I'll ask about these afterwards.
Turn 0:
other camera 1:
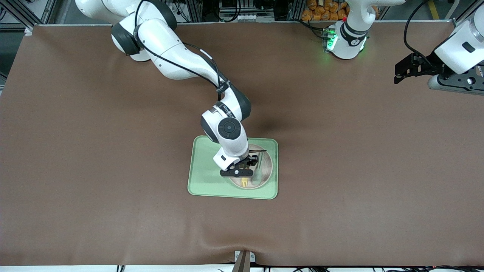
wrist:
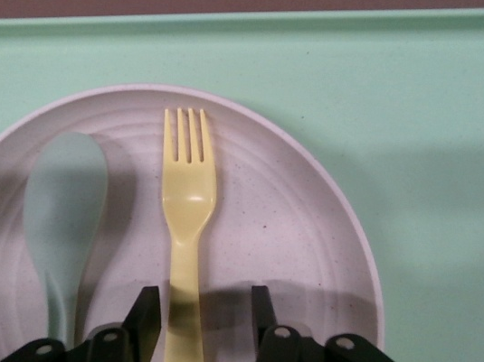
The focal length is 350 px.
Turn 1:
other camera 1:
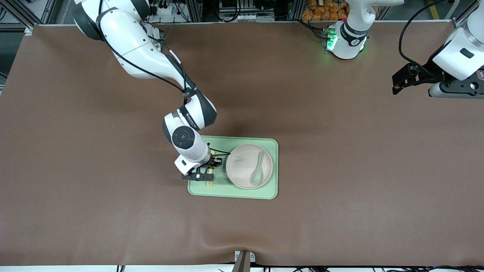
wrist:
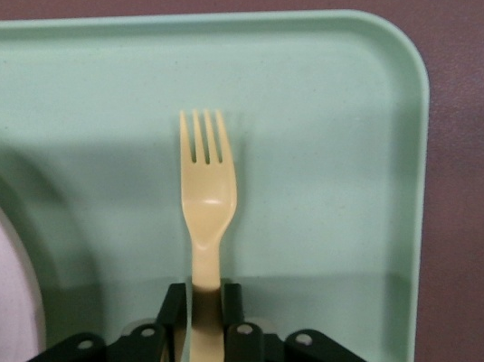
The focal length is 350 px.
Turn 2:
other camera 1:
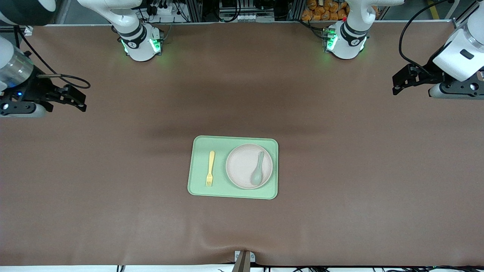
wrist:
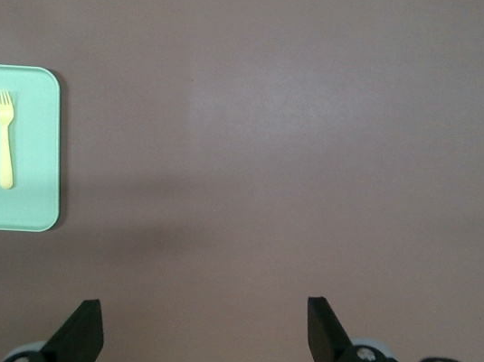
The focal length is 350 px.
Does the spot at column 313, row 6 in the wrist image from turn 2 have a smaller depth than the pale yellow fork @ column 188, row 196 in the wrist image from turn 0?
no
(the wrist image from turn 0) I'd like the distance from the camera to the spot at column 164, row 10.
about 0.169 meters
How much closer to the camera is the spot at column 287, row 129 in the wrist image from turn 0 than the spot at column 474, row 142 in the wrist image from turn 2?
0.426 meters
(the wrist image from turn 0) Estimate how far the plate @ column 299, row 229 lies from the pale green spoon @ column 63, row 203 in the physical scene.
about 0.104 meters
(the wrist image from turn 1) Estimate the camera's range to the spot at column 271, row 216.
about 0.157 meters
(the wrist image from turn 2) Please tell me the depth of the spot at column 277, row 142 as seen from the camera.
about 0.574 meters
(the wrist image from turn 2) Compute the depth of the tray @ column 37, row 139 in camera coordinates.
about 0.550 meters
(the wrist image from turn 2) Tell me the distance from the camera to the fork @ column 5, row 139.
about 0.545 meters
